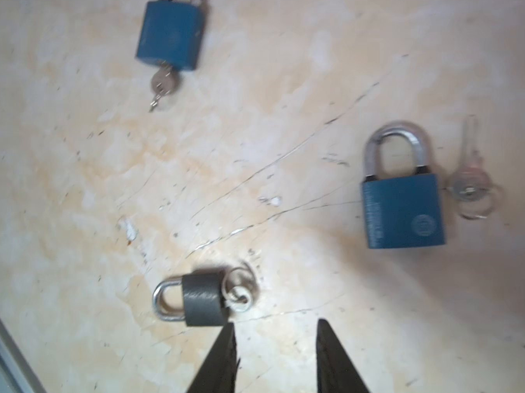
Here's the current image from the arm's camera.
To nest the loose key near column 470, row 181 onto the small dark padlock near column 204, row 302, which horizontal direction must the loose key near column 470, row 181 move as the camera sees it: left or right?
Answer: Left.
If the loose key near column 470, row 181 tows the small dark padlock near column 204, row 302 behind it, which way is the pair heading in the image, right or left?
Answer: Right.
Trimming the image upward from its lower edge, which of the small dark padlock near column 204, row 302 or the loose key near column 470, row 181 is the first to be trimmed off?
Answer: The small dark padlock.
